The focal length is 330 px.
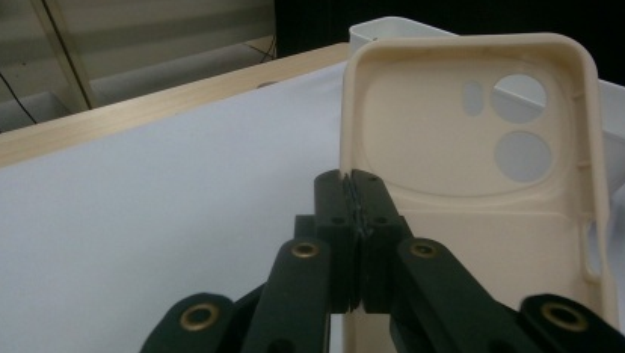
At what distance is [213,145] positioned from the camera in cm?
33.2

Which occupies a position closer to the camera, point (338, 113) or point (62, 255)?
point (62, 255)

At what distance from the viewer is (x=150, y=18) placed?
51.30 inches

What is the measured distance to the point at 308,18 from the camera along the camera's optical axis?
1.34 meters

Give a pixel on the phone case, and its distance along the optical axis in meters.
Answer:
(477, 171), 0.103 meters

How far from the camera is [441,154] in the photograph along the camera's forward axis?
0.345ft

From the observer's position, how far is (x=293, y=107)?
39.9cm

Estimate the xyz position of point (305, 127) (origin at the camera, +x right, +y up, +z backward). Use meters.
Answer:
(-0.008, 0.055, -0.370)

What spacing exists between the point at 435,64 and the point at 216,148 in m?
0.26

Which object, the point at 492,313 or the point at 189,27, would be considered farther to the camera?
the point at 189,27

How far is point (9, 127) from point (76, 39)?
385mm

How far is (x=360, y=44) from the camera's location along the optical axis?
33.5cm

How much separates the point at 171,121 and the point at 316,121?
0.16 metres

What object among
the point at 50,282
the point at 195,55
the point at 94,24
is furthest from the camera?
the point at 195,55

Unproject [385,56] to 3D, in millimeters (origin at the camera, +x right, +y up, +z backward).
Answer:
(24, 39, -107)

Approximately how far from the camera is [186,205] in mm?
270

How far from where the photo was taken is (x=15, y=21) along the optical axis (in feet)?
3.39

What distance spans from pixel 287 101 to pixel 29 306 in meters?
0.31
